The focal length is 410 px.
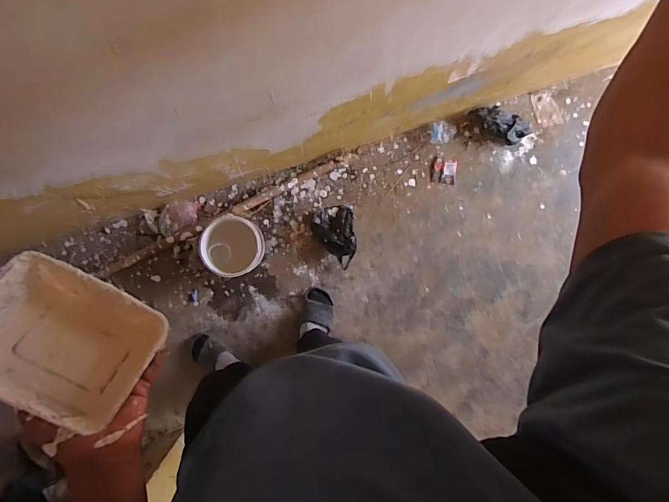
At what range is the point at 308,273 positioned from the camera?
140.2 cm

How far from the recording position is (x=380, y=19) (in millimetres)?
631

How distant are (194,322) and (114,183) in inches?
22.25

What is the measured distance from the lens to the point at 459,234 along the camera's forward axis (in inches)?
56.47

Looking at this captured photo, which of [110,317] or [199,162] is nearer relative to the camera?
[110,317]

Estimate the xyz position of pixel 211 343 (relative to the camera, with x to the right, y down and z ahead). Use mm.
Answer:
(-394, 297, 1322)

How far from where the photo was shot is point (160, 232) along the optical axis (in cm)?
134.9

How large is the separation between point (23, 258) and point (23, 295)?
43mm

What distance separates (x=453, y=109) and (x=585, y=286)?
119.2 centimetres

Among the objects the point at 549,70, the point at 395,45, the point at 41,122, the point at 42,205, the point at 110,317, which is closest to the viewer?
the point at 110,317

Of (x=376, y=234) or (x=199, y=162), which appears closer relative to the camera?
(x=199, y=162)

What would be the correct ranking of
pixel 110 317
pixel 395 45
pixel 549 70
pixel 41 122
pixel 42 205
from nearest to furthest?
pixel 110 317 → pixel 41 122 → pixel 395 45 → pixel 42 205 → pixel 549 70

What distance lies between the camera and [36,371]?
1.379 feet

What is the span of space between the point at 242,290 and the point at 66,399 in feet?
3.249

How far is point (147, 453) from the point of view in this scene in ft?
4.192

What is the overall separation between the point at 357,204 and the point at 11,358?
1.123 meters

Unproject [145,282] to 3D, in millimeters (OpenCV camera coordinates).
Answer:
(-619, 103, 1340)

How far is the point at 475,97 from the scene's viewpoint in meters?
1.272

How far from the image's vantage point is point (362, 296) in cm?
142.3

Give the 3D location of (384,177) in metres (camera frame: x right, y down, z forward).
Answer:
(0.179, -0.263, 1.425)

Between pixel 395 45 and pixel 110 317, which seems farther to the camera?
pixel 395 45

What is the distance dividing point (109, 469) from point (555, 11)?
102.8 centimetres

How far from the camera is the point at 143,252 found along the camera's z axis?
1.314m
